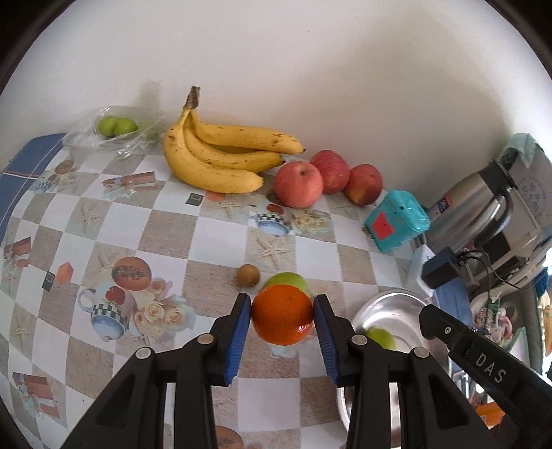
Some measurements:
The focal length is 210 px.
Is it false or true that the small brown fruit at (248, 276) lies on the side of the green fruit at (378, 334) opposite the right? true
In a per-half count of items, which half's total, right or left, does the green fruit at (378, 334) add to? right
